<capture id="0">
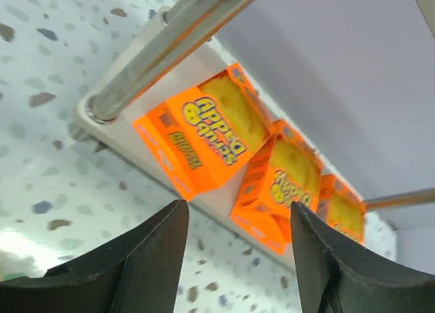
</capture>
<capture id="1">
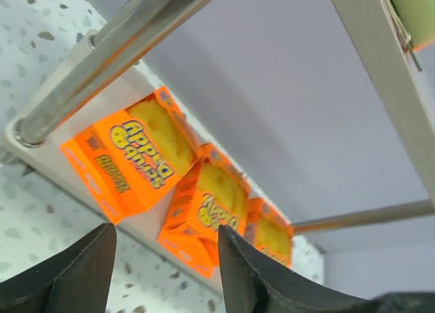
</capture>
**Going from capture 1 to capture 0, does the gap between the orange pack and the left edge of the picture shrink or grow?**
Grow

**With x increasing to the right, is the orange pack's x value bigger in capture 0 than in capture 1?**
Yes

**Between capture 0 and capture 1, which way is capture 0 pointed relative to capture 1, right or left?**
Left

